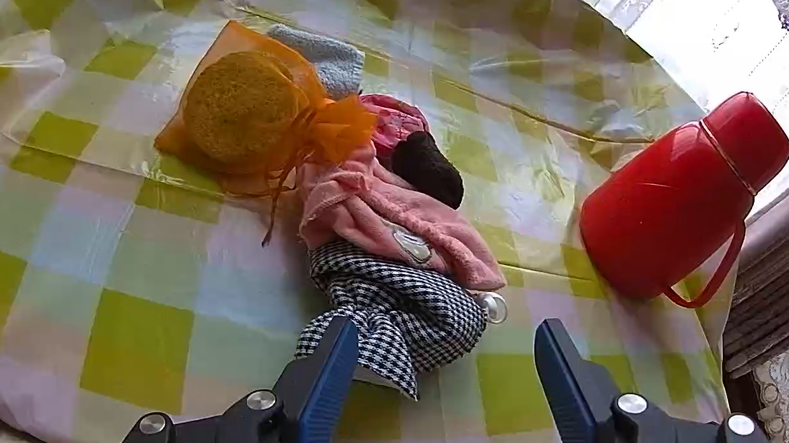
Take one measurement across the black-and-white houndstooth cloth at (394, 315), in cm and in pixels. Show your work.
Actual span: about 9.5 cm
Edge pixels: (308, 260), (460, 357)
Apparent span = sqrt((460 - 308)^2 + (357 - 260)^2) = 180 px
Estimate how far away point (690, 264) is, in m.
0.33
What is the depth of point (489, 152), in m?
0.40
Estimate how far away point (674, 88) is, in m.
0.55
